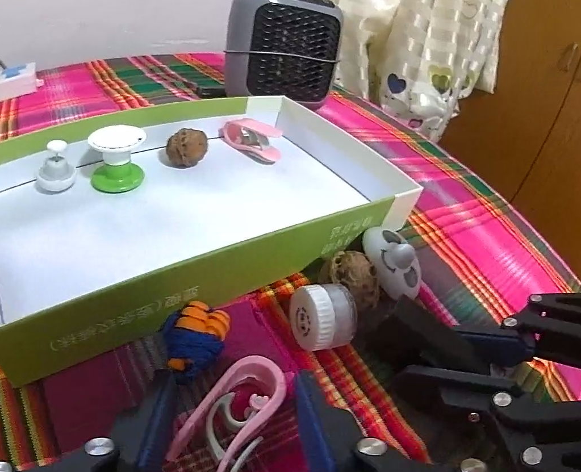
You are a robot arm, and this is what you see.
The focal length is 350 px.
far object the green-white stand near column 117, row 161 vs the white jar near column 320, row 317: green-white stand
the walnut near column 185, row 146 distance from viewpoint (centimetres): 21
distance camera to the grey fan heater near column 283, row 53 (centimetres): 30
